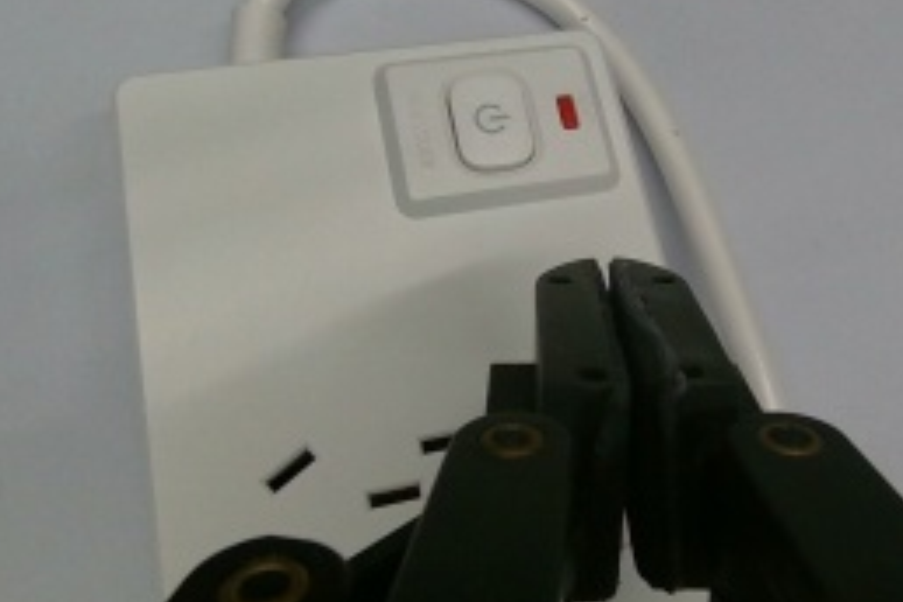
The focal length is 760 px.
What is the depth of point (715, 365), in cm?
8.1
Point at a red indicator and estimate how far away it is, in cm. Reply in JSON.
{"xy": [565, 99], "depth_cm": 13.4}
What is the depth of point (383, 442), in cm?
11.5
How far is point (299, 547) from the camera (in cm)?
6.3
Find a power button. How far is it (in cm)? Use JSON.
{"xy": [488, 96], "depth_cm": 13.1}
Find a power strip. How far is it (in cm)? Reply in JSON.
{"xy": [365, 187], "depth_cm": 12.5}
